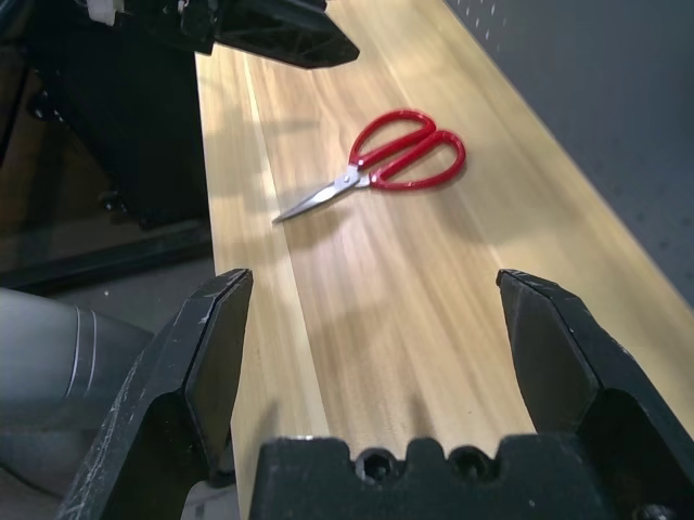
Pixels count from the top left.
Between the scissors at column 396, row 163 and the surface at column 155, row 449, the lens is nearest to the surface at column 155, row 449.
The camera sees the surface at column 108, row 465 at a depth of 6.5 centimetres.
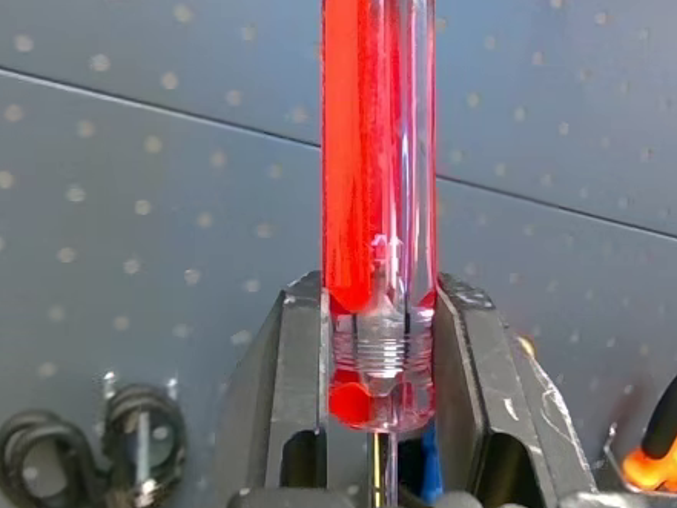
Between the slim red-handled screwdriver at column 379, row 184 and the surface at column 468, row 370, the lens is nearest to the surface at column 468, row 370.
The camera sees the surface at column 470, row 321 at a depth of 10.2 centimetres.
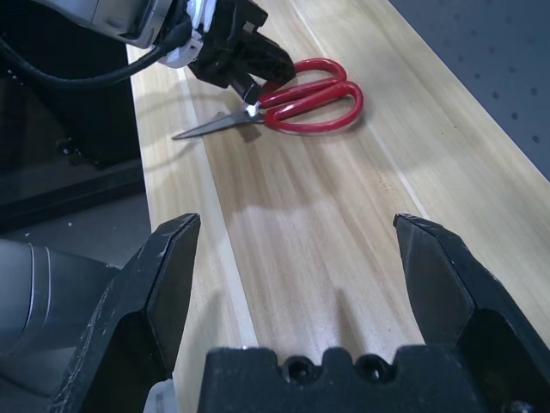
Between the surface at column 36, row 138 and the red-handled steel scissors at column 297, row 101, the lens is nearest to the red-handled steel scissors at column 297, row 101.
The camera sees the surface at column 223, row 82 at a depth of 27.8 centimetres.
